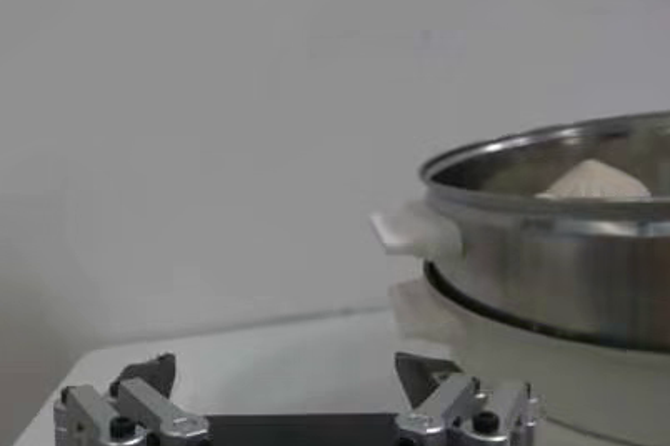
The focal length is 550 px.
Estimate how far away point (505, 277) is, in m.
0.29
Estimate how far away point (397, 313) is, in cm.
38.1
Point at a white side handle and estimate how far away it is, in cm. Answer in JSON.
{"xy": [417, 232], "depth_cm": 33.1}
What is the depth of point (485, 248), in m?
0.30
